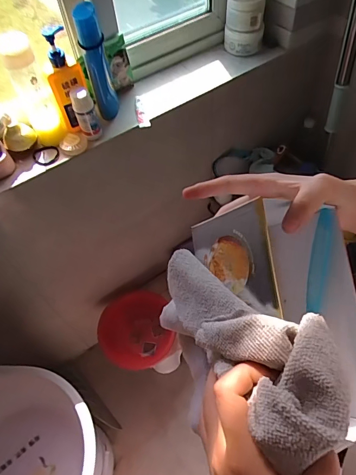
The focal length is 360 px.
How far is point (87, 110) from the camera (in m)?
0.709
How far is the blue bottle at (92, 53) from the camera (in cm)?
72.7
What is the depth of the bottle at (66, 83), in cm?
70.4
